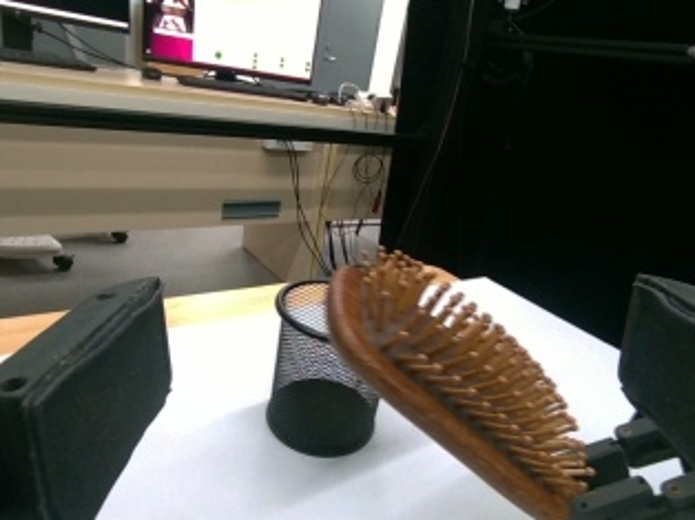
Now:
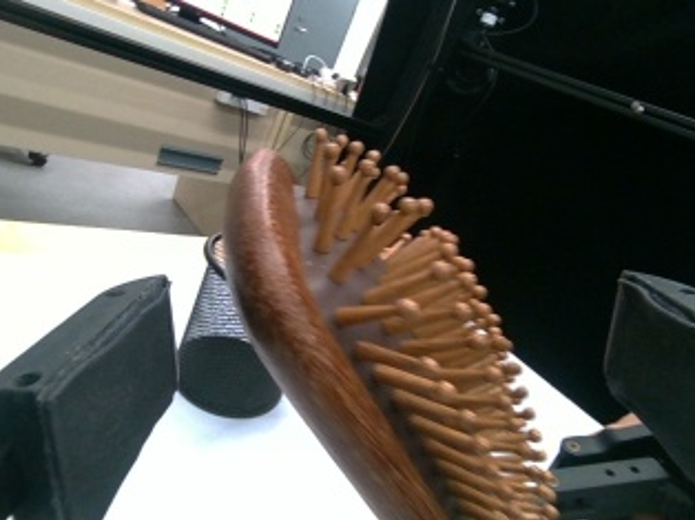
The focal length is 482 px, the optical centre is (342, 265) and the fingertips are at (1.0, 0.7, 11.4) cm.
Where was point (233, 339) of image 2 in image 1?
[319, 380]
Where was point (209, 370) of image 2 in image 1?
[301, 414]
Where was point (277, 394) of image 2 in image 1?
[369, 429]
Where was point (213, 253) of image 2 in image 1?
[284, 305]
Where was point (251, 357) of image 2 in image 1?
[339, 395]
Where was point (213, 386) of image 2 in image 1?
[307, 428]
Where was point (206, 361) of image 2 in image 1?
[298, 406]
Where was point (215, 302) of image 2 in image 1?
[295, 351]
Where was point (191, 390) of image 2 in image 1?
[287, 434]
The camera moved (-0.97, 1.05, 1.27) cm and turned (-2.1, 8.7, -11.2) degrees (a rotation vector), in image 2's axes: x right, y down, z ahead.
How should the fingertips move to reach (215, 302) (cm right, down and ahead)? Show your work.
Match in image 1: (295, 351)
Lens distortion: small
With the camera's turn undone = (295, 351) rotated by (2.1, -8.7, 11.2) degrees = (206, 317)
Shift in y = 317 − 302 = 15 px
Pixels from centre = 317 − 265 = 52 px
Depth = (focal length × move down − pixels from centre × move ahead) / shift = (482 × 1.05 − 52 × 1.27) / 15 = (506.1 − 66.04) / 15 = 440.06 / 15 = 29.3 cm
Right of the camera = (x − centre x) × depth / focal length = (215 − 342) × 29.3 / 482 = -7.7 cm
Down from the camera = (y − centre y) × depth / focal length = (302 − 265) × 29.3 / 482 = 2.2 cm
From the fingertips = (right, down, depth) − fingertips = (-7.7, 2.2, 29.3) − (1.0, 0.7, 11.4) = (-8.7, 1.5, 17.9) cm
Between the fingers? no
